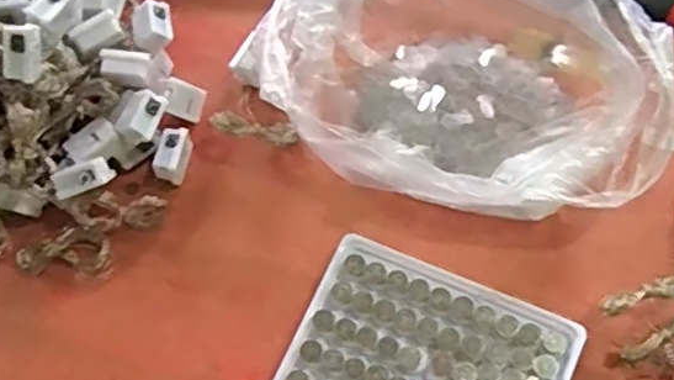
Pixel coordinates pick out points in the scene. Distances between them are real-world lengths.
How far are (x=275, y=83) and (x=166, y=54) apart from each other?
0.320 ft

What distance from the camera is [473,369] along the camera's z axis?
0.348 meters

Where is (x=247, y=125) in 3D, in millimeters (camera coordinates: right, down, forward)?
(-48, -35, 413)

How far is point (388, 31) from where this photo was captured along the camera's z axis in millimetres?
442

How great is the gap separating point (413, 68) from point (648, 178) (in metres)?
0.151

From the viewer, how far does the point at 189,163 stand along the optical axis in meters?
0.428

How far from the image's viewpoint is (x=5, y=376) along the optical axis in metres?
0.392

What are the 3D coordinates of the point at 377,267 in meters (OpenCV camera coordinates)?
(0.021, 0.039, 0.375)

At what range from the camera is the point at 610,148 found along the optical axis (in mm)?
357

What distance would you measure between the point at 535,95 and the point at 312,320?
180 mm

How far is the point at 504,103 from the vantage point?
0.418m

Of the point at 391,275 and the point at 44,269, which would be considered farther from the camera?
the point at 44,269

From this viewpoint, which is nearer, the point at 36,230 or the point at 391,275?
the point at 391,275

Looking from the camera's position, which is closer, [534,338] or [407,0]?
[534,338]

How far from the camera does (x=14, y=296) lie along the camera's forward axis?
0.409 meters

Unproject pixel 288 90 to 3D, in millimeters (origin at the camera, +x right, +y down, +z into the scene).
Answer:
(-24, -50, 382)

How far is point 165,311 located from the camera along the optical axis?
0.392 metres

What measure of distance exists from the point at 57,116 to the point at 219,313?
135 millimetres

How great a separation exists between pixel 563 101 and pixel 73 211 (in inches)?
10.82

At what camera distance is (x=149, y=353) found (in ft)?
1.259

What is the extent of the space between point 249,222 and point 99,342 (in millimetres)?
98
